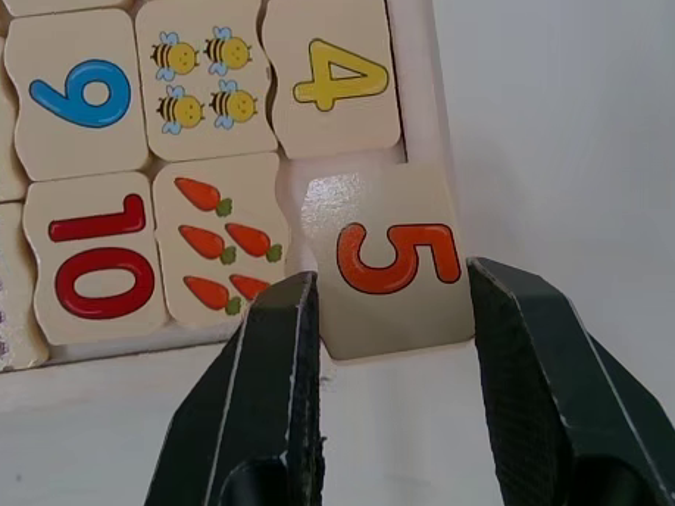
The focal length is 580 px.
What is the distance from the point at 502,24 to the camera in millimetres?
132

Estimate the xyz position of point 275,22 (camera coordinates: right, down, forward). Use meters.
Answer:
(-0.014, -0.051, 0.127)

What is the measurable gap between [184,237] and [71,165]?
0.03 meters

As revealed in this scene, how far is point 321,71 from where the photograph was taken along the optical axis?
12.8 centimetres

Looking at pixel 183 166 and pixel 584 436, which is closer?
pixel 584 436

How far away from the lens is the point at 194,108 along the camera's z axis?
0.414 ft

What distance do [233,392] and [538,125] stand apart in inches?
3.91

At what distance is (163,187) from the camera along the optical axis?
0.13 m

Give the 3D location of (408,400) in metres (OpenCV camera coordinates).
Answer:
(0.016, 0.034, 0.135)

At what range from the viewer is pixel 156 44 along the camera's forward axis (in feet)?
0.41

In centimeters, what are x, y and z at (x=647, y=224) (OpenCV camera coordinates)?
(7.4, -0.7, 13.6)

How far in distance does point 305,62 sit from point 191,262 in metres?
0.05

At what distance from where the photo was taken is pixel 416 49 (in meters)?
0.13

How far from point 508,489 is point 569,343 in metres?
0.02

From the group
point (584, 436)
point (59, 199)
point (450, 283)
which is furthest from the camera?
point (59, 199)

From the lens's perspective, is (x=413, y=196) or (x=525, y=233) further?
(x=525, y=233)

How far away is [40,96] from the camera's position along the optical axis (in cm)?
12.4

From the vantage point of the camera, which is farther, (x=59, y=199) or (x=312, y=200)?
(x=59, y=199)

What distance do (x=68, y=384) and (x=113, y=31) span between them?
0.08 meters

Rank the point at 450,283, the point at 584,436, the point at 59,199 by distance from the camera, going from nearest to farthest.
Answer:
the point at 584,436 → the point at 450,283 → the point at 59,199

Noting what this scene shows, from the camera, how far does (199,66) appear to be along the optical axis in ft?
0.41

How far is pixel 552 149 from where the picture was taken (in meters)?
0.13

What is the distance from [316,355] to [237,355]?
19mm
